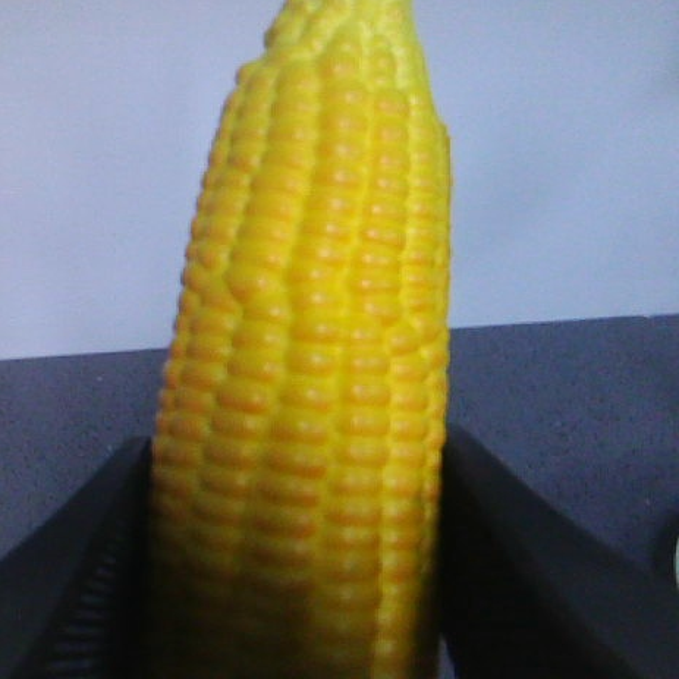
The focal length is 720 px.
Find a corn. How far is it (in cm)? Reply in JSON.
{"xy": [295, 480], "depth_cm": 9.4}
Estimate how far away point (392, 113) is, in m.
0.107
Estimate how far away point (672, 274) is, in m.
0.762
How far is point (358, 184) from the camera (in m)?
0.103
